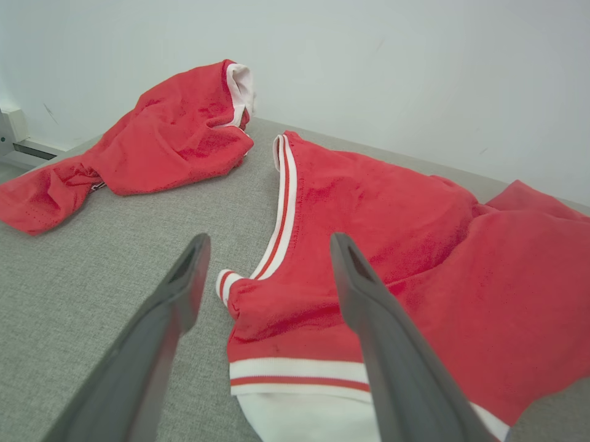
Input: Is it pixel (344,279) or pixel (488,307) that's closer to the camera?
Output: pixel (344,279)
Input: Depth-wise, which is further back, pixel (55,75) or pixel (183,364)?
Output: pixel (55,75)
Input: Pixel (58,178) closer than pixel (152,27)? Return a boolean.
Output: true
Input: the camera and pixel (466,96) less than 1000 mm apart? Return a boolean.
Output: true
